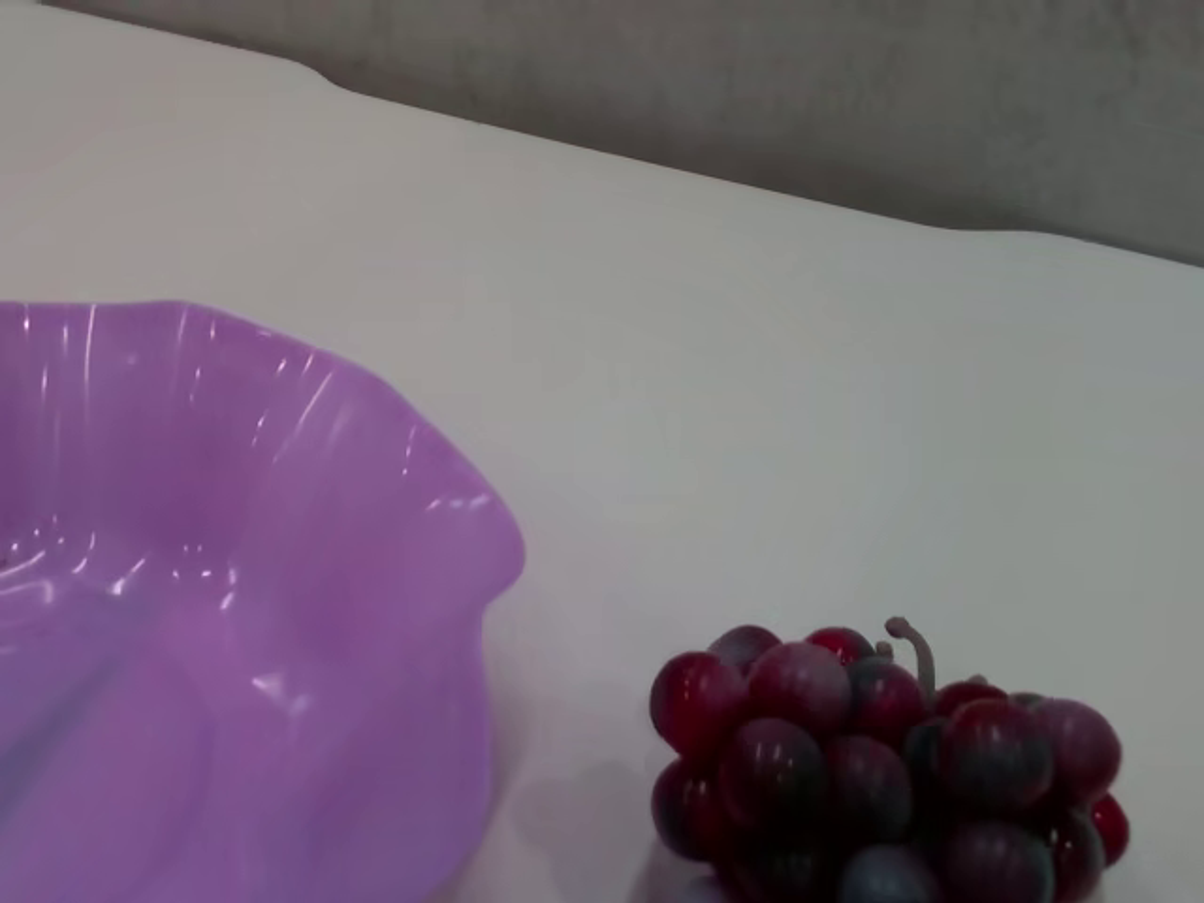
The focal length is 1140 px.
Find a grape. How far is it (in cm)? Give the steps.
Pixel: (885, 779)
Endpoints: (866, 737), (874, 842)
Size in pixels = √((874 - 866)² + (842 - 737)²) = 105 px
True size ≈ 1.8 cm
Distance = focal length × true size / size in pixels = 1140 × 1.8 / 105 = 19.5 cm
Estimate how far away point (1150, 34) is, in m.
0.484
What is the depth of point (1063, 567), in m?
0.336
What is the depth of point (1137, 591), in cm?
33.0
